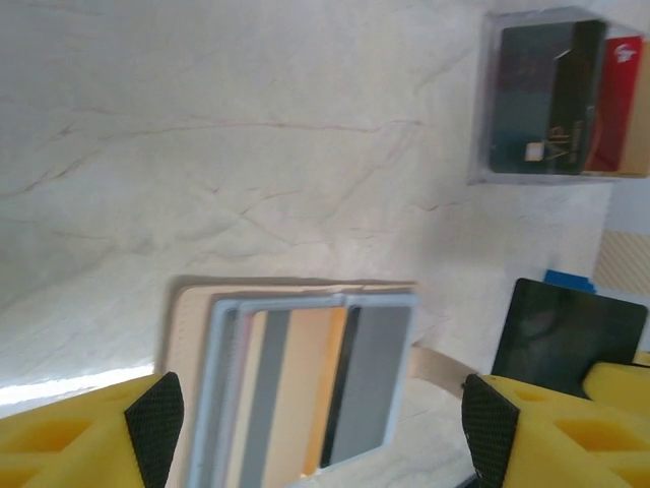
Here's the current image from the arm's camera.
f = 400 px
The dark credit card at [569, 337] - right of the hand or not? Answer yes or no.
Yes.

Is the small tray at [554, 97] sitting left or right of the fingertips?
Right.

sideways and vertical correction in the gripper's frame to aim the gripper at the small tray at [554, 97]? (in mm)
Right 143 millimeters / up 48 millimeters.

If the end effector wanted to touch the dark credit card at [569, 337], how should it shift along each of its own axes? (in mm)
Right 112 millimeters / down 43 millimeters / forward 74 millimeters.

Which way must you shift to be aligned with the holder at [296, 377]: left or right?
Left.

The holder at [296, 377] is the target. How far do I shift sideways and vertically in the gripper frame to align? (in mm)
Left 11 millimeters / down 63 millimeters.

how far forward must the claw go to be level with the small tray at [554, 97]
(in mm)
189 millimeters.

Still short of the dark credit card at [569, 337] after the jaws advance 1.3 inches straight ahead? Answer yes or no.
Yes.

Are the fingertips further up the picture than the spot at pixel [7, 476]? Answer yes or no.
Yes.

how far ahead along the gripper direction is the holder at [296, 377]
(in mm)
71 millimeters.

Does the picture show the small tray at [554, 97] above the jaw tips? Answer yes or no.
Yes.

